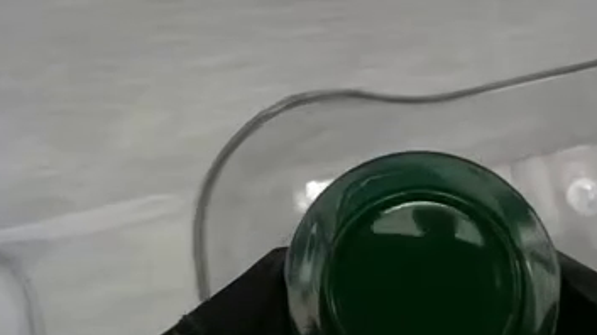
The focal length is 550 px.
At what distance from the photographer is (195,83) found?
0.238 m

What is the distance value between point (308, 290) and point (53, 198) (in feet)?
0.581

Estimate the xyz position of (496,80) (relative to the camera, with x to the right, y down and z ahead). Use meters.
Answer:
(0.084, -0.037, 0.227)

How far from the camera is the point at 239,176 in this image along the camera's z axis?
0.225 metres

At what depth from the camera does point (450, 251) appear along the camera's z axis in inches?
3.17

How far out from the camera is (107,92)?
0.241m

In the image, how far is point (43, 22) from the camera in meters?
0.249

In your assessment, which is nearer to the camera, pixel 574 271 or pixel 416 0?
pixel 574 271

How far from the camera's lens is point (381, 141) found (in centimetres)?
22.6

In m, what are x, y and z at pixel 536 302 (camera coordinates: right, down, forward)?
(0.036, 0.020, 0.078)

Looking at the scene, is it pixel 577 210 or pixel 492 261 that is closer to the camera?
pixel 492 261

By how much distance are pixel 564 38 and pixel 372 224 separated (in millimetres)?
189

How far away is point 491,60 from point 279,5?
9.4 centimetres

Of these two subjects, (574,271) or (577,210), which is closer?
(574,271)

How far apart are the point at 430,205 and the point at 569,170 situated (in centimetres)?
16.3

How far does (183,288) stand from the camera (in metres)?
0.222

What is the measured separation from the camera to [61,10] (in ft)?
0.820

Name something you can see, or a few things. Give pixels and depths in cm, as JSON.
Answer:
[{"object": "green-lidded spice jar", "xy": [423, 288], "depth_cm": 8.0}]
